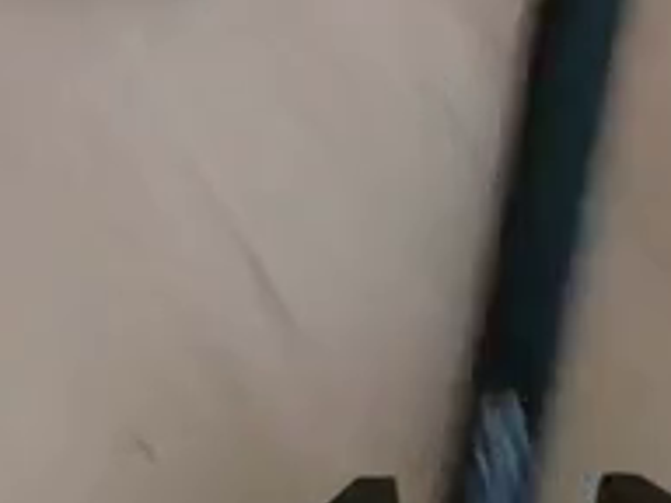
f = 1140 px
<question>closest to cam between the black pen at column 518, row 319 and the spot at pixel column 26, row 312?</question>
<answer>The black pen at column 518, row 319 is nearer the lens.</answer>
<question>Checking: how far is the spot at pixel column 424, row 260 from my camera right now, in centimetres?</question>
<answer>13 centimetres or so.</answer>
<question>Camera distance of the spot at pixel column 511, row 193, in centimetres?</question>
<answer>It's roughly 12 centimetres from the lens.</answer>
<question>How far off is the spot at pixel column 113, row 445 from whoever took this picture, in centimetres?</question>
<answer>I'd say 13 centimetres.</answer>
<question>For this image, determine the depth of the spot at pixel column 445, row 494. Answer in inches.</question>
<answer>5 inches from the camera.</answer>
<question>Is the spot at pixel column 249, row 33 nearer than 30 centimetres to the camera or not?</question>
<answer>yes</answer>
